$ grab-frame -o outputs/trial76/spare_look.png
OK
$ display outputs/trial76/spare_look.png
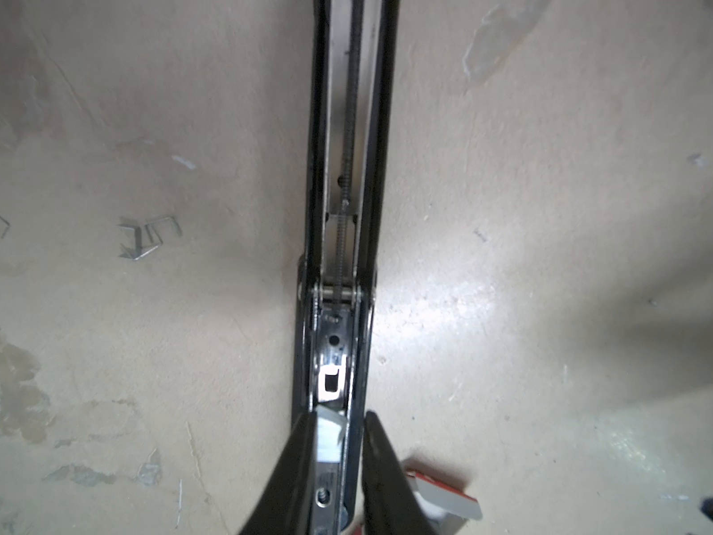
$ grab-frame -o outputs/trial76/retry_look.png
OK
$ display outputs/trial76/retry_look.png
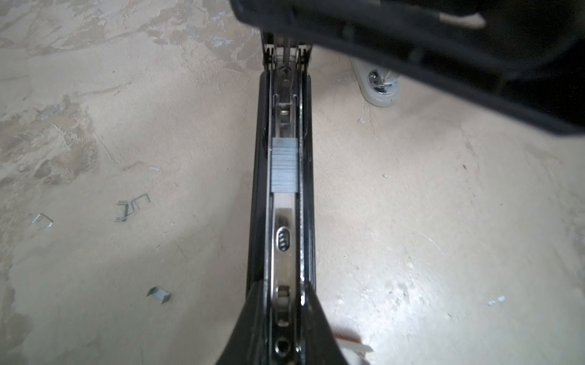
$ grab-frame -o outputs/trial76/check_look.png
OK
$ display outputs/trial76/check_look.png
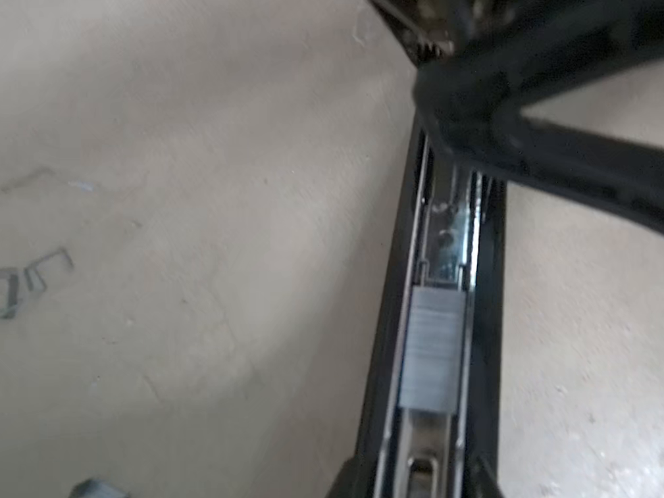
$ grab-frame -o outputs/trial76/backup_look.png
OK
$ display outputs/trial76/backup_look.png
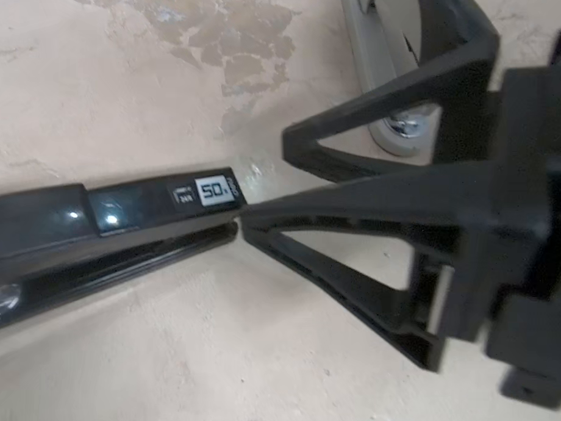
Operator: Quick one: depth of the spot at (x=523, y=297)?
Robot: I'd say 123 mm.
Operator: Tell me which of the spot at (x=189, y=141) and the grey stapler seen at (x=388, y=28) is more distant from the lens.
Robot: The grey stapler seen at (x=388, y=28) is farther.
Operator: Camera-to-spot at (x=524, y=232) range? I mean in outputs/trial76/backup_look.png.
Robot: Its depth is about 114 mm.
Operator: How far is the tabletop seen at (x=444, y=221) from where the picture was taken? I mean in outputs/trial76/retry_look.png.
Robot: Looks like 171 mm.
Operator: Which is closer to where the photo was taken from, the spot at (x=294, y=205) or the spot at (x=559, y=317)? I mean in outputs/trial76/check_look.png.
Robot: The spot at (x=559, y=317) is the nearer one.
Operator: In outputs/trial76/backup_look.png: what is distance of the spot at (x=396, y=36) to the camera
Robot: Roughly 317 mm.
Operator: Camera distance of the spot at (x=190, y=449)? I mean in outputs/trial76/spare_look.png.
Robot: Maybe 156 mm.
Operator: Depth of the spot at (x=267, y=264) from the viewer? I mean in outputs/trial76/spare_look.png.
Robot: Somewhere near 123 mm.
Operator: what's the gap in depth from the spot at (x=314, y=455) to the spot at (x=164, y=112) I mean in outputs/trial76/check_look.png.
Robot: About 31 mm further away.
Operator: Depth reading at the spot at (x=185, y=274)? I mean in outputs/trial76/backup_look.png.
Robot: I'd say 216 mm.
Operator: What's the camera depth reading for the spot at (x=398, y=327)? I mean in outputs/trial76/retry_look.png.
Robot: 147 mm, roughly.
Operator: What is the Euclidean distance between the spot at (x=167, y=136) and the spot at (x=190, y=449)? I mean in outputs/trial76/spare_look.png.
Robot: Approximately 146 mm.
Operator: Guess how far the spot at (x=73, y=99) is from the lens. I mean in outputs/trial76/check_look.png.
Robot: Maybe 174 mm.
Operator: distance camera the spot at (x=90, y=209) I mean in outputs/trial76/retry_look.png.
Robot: Roughly 161 mm.
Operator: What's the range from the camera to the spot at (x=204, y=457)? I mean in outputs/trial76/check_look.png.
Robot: Roughly 143 mm.
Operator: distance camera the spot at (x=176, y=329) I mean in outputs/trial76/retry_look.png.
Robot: 141 mm, roughly.
